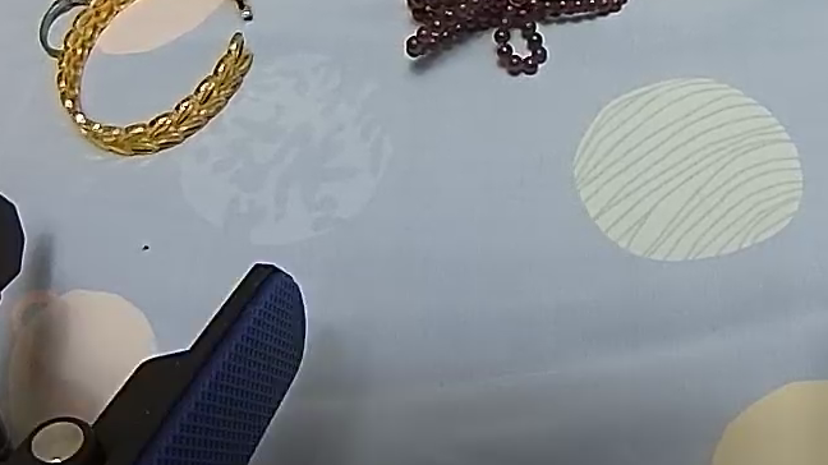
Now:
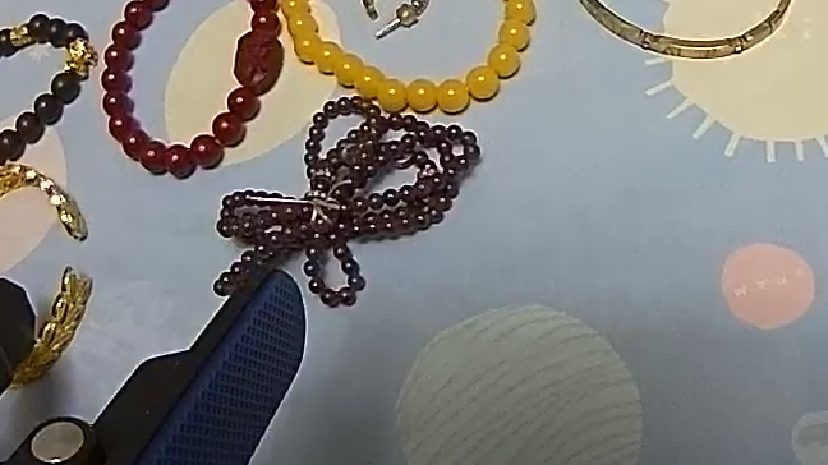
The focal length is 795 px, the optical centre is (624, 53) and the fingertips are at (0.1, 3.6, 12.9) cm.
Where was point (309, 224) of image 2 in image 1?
out of view
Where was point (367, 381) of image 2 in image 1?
[547, 135]
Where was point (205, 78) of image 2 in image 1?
out of view
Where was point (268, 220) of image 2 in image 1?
out of view
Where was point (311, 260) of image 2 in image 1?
[499, 33]
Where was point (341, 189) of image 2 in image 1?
out of view
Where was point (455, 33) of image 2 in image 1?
out of view
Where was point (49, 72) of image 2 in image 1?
out of view
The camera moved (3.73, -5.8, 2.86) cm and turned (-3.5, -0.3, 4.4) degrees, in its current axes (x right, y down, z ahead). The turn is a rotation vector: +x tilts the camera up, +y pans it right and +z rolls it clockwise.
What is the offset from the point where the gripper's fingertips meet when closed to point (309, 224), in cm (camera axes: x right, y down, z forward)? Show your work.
Same point in image 1: out of view, so can't triangulate
Depth by eye: about 15.5 cm
Right of the camera: about -6.6 cm
Down from the camera: about 3.6 cm
From the fingertips = (right, down, depth) - fingertips = (-6.6, 3.6, 15.5) - (0.1, 3.6, 12.9) = (-6.7, 0.0, 2.6) cm
Between the fingers? no
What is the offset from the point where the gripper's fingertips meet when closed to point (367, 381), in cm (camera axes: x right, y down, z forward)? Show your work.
Same point in image 1: (547, 135)
Lens distortion: too large to triangulate
Depth by eye: about 14.6 cm
Right of the camera: about -5.2 cm
Down from the camera: about 6.7 cm
From the fingertips = (right, down, depth) - fingertips = (-5.2, 6.7, 14.6) - (0.1, 3.6, 12.9) = (-5.3, 3.1, 1.7) cm
Between the fingers? no
